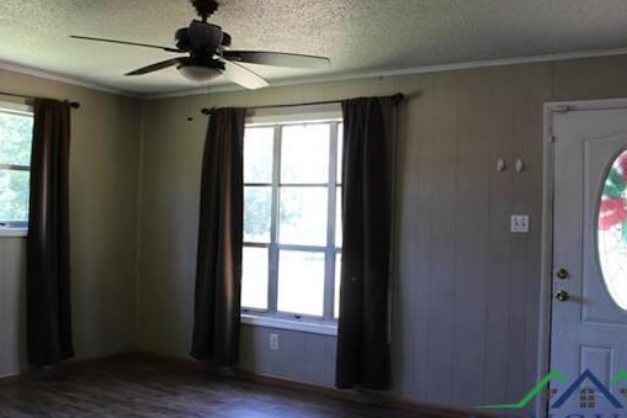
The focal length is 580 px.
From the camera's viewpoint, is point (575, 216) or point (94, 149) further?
point (94, 149)

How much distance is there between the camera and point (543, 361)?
3.85 meters

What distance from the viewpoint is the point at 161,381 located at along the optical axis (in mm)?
4811

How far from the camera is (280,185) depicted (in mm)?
4931

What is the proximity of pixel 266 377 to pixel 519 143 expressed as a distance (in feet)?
9.00

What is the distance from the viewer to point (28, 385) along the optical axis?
4.61 metres

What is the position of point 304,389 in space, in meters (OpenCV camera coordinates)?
(-0.07, 1.44, 4.68)

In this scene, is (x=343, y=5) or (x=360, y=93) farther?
(x=360, y=93)

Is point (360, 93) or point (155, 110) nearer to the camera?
point (360, 93)

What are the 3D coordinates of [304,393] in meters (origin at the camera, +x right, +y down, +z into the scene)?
(-0.07, 1.46, 4.59)

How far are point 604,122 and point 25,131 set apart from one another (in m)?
4.36

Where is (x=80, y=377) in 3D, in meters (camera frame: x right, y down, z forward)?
(-1.94, 1.40, 4.84)

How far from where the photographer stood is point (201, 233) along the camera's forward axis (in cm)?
507

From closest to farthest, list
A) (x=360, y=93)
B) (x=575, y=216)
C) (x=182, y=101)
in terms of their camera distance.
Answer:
(x=575, y=216), (x=360, y=93), (x=182, y=101)

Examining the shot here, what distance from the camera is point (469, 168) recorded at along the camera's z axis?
163 inches

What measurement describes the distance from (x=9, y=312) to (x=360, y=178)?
9.80 feet

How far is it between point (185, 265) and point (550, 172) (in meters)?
3.24

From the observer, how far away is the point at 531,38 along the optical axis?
3519 mm

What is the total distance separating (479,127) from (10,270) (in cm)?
379

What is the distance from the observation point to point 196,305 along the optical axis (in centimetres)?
505

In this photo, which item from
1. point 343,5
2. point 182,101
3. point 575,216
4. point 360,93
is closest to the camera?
point 343,5

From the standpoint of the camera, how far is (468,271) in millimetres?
4118

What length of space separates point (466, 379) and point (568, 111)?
1959 mm
